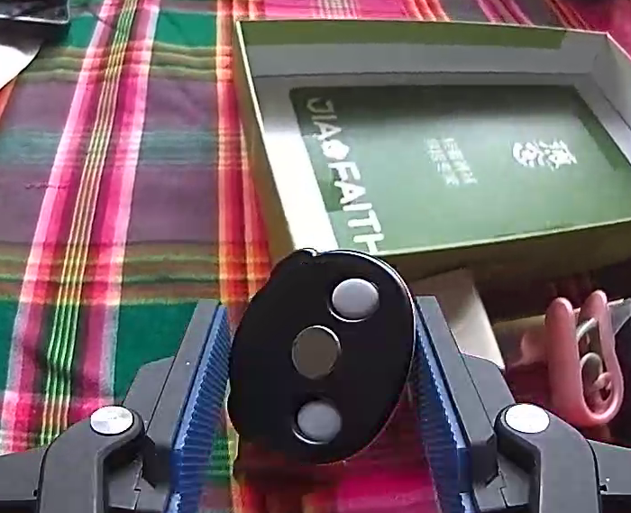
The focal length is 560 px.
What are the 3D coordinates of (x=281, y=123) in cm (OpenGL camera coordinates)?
(-1.6, 6.2, -25.7)

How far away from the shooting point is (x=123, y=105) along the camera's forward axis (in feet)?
0.830

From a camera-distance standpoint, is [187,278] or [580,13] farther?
[580,13]

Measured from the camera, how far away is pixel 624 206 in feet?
0.850

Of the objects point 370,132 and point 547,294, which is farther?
point 370,132

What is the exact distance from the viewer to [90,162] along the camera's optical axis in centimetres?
22.9

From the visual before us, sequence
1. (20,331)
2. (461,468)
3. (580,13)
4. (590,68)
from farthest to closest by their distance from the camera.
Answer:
(580,13) → (590,68) → (20,331) → (461,468)

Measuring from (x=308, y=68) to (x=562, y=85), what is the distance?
0.550ft

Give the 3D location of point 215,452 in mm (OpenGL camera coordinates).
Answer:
(-31, -63, -167)

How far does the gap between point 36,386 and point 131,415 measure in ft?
0.359

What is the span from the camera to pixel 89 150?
9.22 inches

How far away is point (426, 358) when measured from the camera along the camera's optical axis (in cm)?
10.1

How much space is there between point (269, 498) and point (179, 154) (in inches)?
5.92

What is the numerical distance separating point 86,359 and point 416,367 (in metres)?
0.120

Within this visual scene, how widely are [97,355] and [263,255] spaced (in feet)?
0.241

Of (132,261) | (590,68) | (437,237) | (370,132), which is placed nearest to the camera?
(132,261)

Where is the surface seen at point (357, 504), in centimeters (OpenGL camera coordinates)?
(1.3, -7.8, -16.2)

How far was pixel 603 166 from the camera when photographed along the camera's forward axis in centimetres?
27.6

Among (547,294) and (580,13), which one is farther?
(580,13)

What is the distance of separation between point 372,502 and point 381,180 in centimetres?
13.8

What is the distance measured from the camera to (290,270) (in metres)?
0.120

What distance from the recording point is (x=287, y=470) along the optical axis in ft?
0.546

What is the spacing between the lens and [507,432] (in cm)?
7.9
